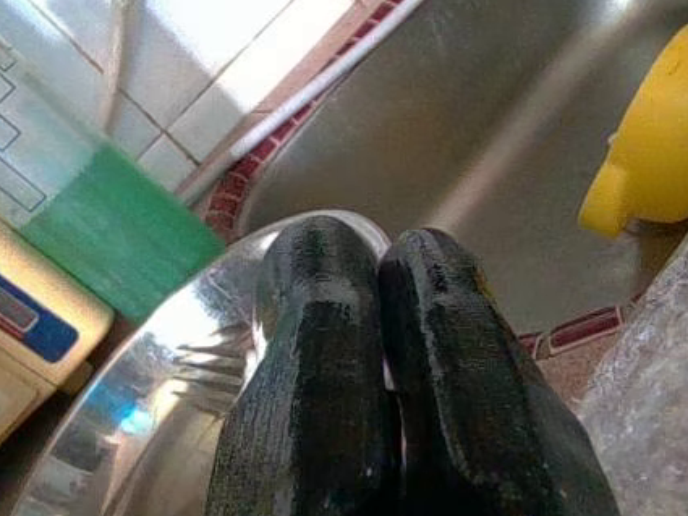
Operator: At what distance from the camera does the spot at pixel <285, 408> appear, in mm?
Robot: About 62 mm.
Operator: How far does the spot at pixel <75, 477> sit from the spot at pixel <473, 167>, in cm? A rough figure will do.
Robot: About 35 cm.
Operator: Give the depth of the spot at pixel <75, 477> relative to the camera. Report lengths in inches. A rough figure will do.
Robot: About 9 in.
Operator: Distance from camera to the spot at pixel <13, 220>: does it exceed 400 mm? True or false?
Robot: False.
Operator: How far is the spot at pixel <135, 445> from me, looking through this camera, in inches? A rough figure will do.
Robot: About 10 in.
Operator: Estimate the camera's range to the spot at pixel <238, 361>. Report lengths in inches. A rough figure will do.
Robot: About 10 in.
